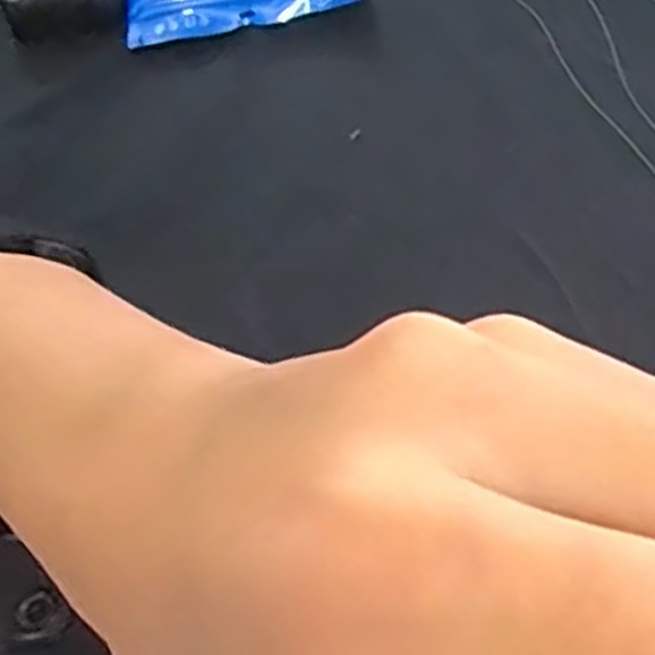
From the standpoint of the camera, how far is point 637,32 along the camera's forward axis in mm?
344

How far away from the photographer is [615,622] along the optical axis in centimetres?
7.2

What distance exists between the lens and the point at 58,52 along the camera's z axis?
38.8cm

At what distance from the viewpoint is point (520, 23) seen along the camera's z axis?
1.159ft

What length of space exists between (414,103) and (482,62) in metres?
0.032

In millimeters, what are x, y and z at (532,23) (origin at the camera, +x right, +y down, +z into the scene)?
(83, -123, 353)

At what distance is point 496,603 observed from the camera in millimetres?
75

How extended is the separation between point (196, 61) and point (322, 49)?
0.052 m

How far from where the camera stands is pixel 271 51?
367 millimetres

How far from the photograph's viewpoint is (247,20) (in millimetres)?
371

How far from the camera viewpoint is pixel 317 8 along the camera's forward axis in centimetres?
36.7

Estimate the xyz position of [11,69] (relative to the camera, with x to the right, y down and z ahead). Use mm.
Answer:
(-132, -109, 393)

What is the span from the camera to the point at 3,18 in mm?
386

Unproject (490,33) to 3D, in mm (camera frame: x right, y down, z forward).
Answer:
(66, -119, 354)

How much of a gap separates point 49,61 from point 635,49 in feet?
0.793

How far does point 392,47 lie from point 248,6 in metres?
0.064

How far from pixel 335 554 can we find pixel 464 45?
1.017 ft
